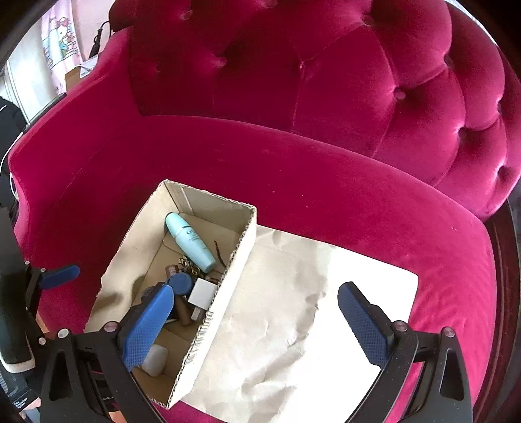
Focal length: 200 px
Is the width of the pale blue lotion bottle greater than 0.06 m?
no
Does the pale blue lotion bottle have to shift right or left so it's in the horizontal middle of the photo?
right
